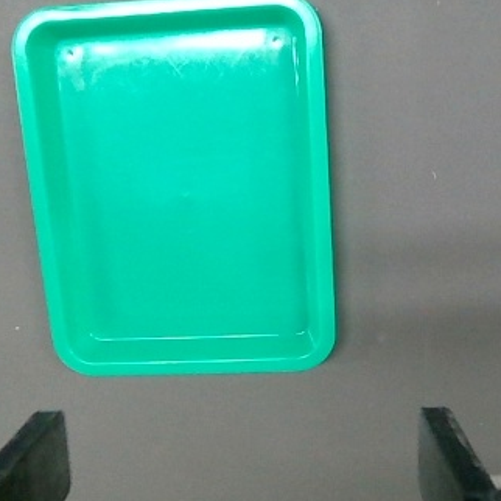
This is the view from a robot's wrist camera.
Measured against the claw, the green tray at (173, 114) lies left.
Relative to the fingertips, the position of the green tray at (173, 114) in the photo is higher.
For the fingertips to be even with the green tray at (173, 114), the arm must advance 15.3in.
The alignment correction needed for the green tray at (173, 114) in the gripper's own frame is 3.5in to the left and 4.9in up.
